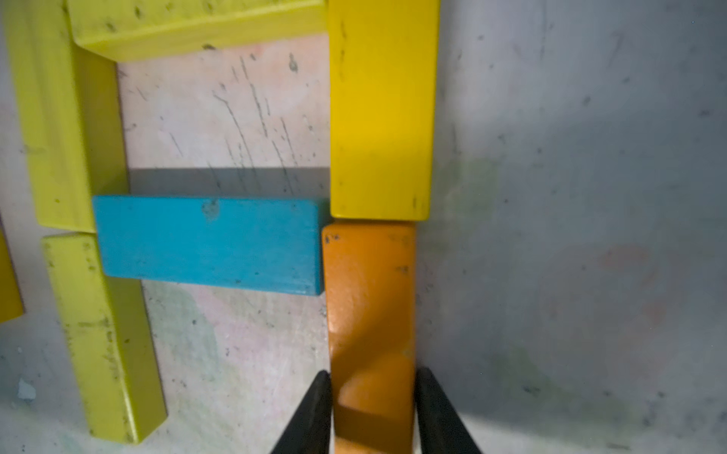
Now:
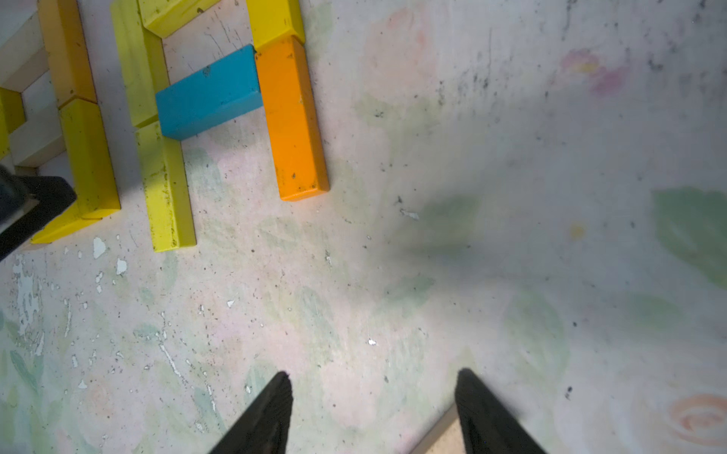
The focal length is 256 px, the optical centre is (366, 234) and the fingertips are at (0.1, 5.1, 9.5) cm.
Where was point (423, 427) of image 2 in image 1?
out of view
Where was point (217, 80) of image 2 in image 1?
[232, 231]
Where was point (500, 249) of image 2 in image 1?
out of view
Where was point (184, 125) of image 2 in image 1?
[152, 277]
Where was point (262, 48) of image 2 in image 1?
[347, 225]
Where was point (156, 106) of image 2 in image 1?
[93, 217]
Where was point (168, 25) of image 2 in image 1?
[134, 52]
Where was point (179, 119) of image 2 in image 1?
[143, 267]
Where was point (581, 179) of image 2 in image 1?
out of view
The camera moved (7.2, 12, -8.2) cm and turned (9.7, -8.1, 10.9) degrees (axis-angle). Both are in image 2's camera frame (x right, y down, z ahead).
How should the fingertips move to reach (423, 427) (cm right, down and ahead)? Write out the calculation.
Same point in image 1: out of view, so can't triangulate
Depth by eye ≈ 15.5 cm
Right of the camera ≈ 3.5 cm
Down from the camera ≈ 10.9 cm
From the fingertips = (right, down, depth) - fingertips = (3.5, 10.9, 15.5) - (0.1, 5.1, 9.5) = (3.4, 5.8, 6.0) cm
Is that point where the fingertips would close? no
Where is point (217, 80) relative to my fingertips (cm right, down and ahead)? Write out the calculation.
Same point in image 1: (232, 231)
Lens distortion: small
Corrected for the turn = (232, 231) rotated by (-9.7, 8.1, -10.9) degrees = (279, 295)
Shift in y = 295 - 80 = 215 px
Pixels from centre = 295 - 234 = 61 px
Depth = (focal length × move down - pixels from centre × move ahead) / shift = (256 × 12 - 61 × (-8.2)) / 215 = (3072 - (-500.2)) / 215 = 3572.2 / 215 = 16.6 cm
Right of the camera ≈ -9.7 cm
Down from the camera ≈ -9.4 cm
From the fingertips = (right, down, depth) - fingertips = (-9.7, -9.4, 16.6) - (0.1, 5.1, 9.5) = (-9.8, -14.5, 7.1) cm
Is that point where the fingertips would close? no
